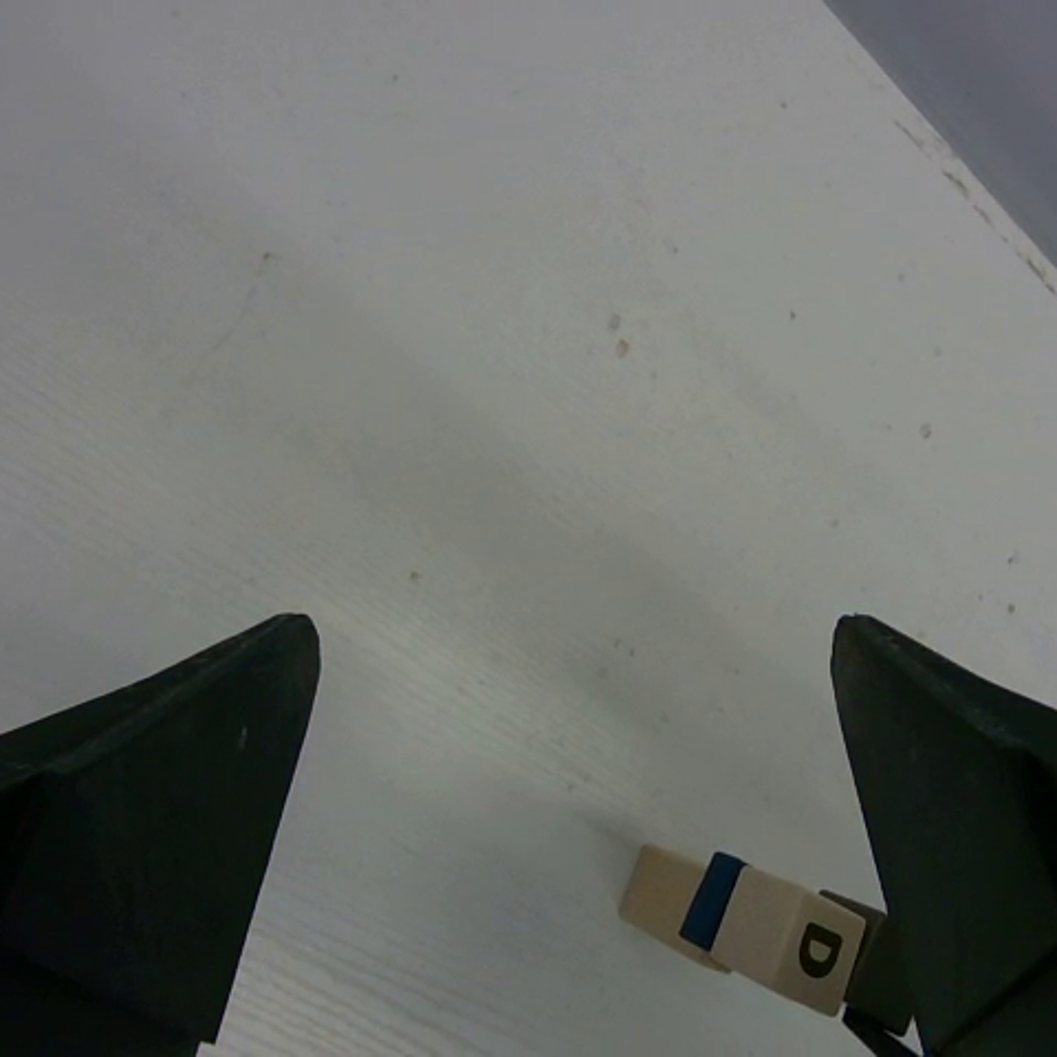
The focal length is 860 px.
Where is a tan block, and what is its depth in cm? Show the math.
Location: (787, 936)
Edge pixels: (726, 912), (853, 967)
Size in pixels = sqrt((853 - 726)^2 + (967 - 912)^2) = 138 px
Actual size ≈ 4.4 cm
Depth = focal length * actual size / size in pixels = 860 * 4.4 / 138 = 27.4 cm
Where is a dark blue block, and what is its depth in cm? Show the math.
Location: (718, 881)
Edge pixels: (694, 943), (730, 855)
Size in pixels = sqrt((730 - 694)^2 + (943 - 855)^2) = 95 px
Actual size ≈ 3.2 cm
Depth = focal length * actual size / size in pixels = 860 * 3.2 / 95 = 29.0 cm
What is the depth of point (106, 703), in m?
0.101
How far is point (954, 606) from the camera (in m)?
0.450
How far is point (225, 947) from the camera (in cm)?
11.6
